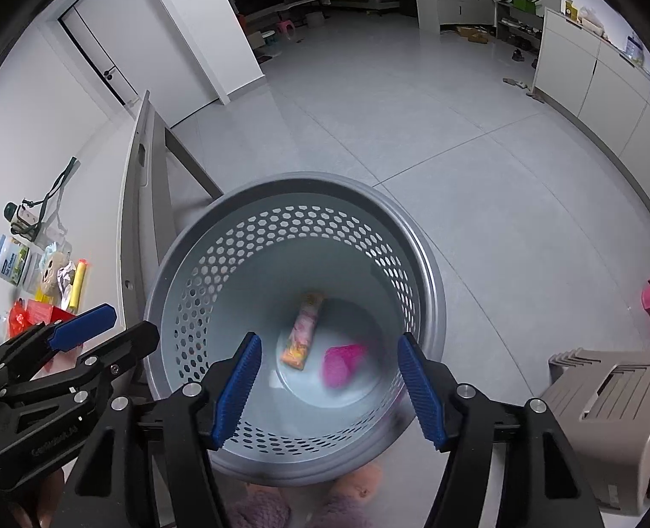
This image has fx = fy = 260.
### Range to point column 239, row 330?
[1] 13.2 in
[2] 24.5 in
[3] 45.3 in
1

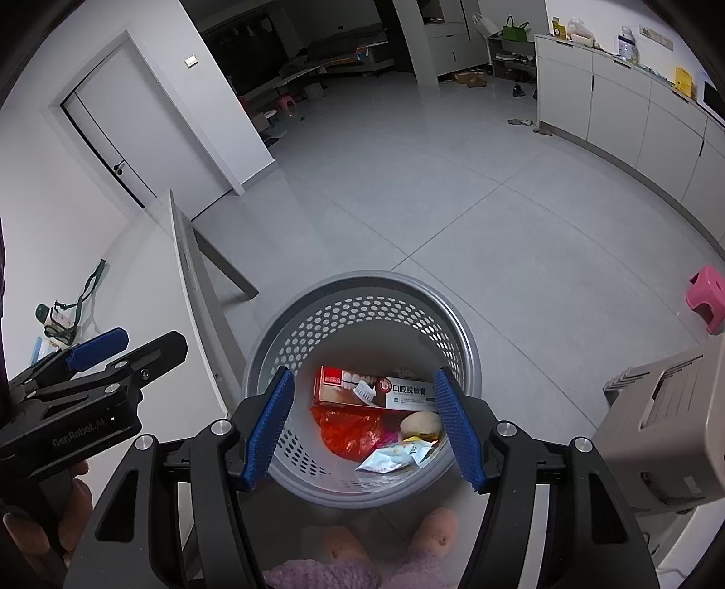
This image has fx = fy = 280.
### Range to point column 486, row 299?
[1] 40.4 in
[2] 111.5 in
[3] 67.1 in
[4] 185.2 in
1

